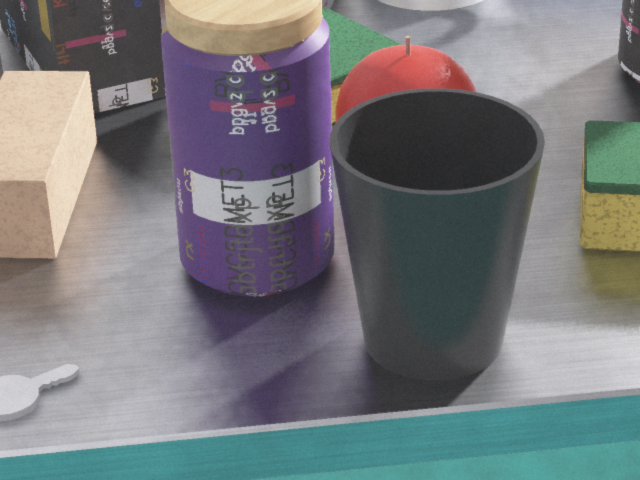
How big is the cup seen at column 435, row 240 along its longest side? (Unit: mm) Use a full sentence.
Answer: The real-world length of the cup seen at column 435, row 240 comes to approximately 126 mm.
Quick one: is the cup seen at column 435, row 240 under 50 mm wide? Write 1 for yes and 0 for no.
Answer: 0
